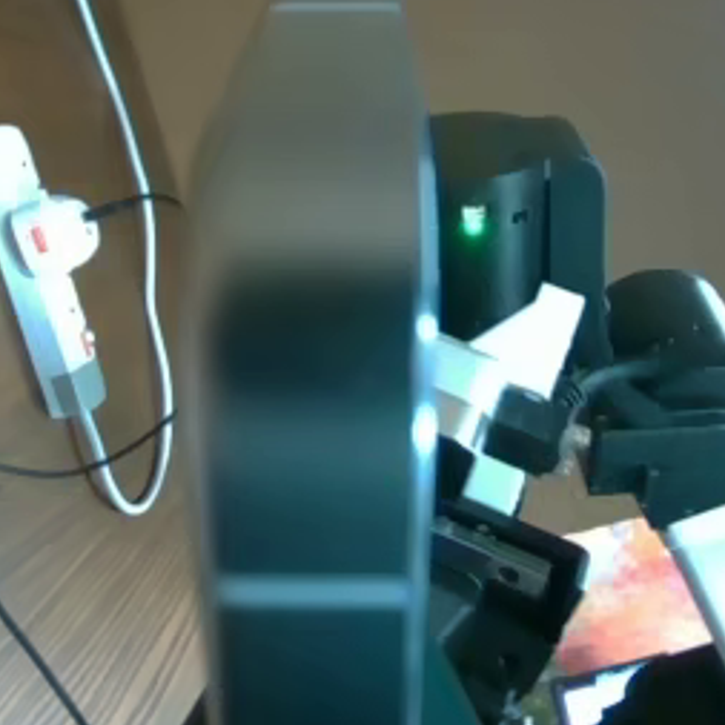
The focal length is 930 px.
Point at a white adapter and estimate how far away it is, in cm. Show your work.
Pixel: (41, 236)
Endpoints: (7, 128), (99, 403)
Size in pixels = sqrt((99 - 7)^2 + (403 - 128)^2) = 290 px
Physical size: about 20.2 cm
Distance = focal length * physical size / size in pixels = 930 * 20.2 / 290 = 64.8 cm
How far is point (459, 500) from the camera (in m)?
0.251
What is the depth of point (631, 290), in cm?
34.4
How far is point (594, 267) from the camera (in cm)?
29.2
